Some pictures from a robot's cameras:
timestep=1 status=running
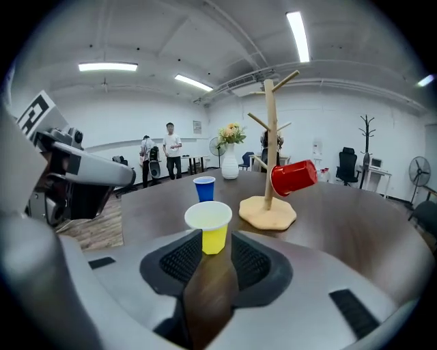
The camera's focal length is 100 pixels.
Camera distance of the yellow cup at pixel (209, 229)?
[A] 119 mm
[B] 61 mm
[A]
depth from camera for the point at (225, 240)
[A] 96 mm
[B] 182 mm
[B]
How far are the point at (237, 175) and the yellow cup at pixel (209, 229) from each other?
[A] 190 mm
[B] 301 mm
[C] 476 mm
[C]
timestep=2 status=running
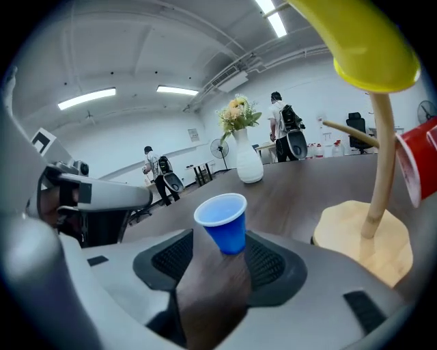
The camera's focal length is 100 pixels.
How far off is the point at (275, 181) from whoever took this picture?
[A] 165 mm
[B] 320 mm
[B]
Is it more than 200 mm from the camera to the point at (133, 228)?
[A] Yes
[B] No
[A]
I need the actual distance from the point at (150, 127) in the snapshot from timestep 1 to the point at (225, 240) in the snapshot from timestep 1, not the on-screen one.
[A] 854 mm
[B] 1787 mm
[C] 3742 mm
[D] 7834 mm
[C]
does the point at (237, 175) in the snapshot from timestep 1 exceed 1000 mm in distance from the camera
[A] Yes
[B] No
[B]
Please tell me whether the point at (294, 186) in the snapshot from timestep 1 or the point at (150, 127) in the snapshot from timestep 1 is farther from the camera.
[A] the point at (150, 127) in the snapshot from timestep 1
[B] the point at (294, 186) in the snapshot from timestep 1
[A]
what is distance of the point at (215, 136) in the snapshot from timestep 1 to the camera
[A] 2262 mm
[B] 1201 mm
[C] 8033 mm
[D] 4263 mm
[D]
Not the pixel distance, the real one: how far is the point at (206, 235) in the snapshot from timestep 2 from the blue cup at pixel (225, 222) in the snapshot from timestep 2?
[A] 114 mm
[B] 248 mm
[A]
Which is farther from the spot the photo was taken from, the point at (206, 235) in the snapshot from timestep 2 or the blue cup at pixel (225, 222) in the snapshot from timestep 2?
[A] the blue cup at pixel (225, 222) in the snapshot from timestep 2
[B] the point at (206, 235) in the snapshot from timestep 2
[B]
